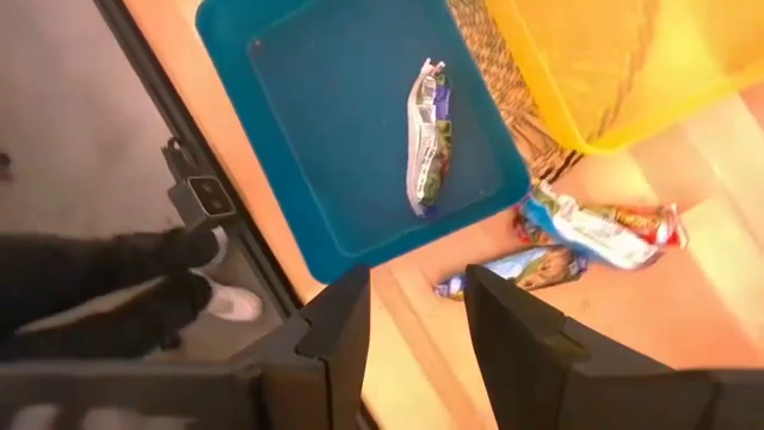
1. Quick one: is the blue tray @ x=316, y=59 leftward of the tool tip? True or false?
true
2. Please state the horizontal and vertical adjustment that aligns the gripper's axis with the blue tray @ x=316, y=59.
0.072 m to the left; 0.066 m up
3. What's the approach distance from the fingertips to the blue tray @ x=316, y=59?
0.293 m
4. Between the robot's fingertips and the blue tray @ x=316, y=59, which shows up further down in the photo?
the robot's fingertips
